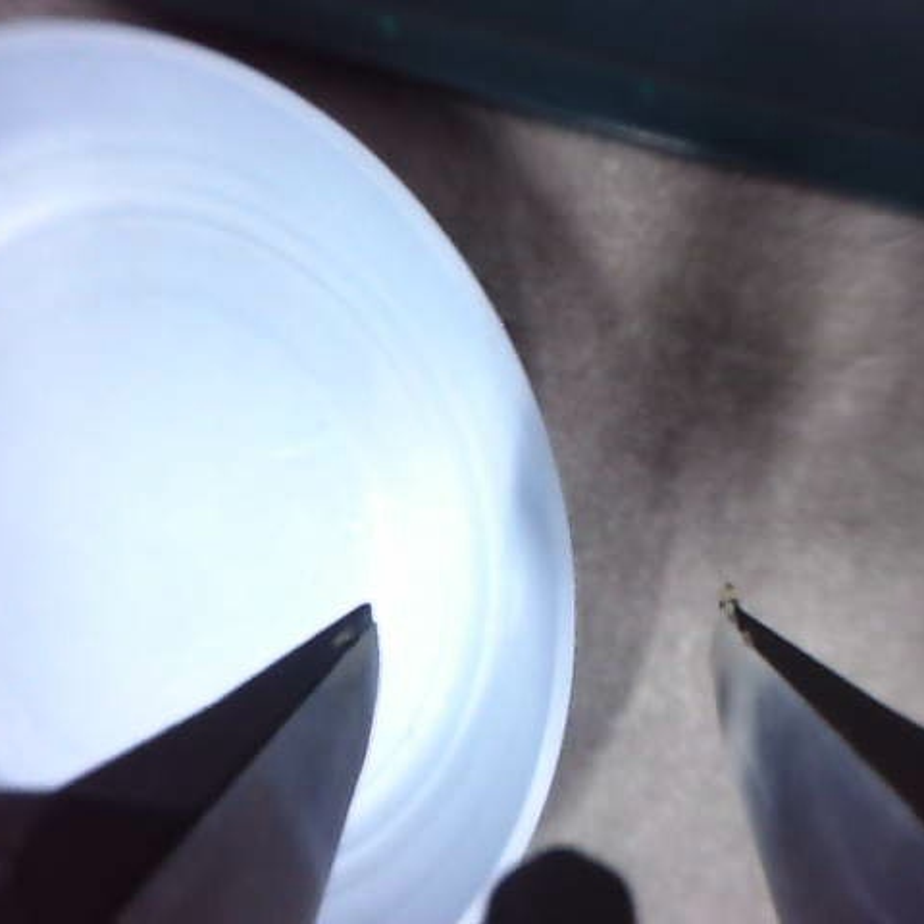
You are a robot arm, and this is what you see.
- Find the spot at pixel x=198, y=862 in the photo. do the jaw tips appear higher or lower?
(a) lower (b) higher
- (b) higher
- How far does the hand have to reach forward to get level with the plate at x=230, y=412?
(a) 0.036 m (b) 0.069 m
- (b) 0.069 m
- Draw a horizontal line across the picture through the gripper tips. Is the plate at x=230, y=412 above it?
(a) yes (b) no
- (a) yes
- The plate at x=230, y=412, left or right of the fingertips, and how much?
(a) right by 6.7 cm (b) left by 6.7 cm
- (b) left by 6.7 cm
